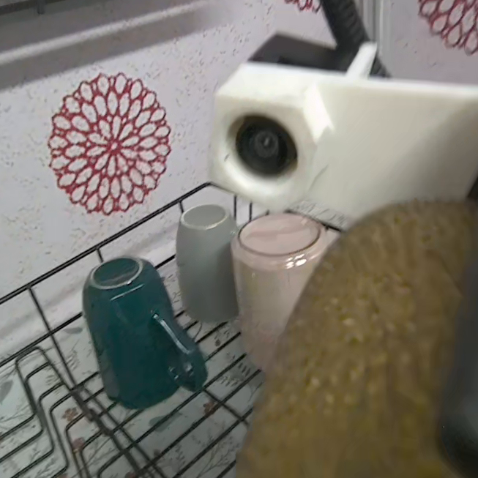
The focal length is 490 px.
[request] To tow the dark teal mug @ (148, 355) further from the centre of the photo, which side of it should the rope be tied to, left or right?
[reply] left
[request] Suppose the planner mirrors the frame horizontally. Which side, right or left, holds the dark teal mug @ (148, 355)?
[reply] right
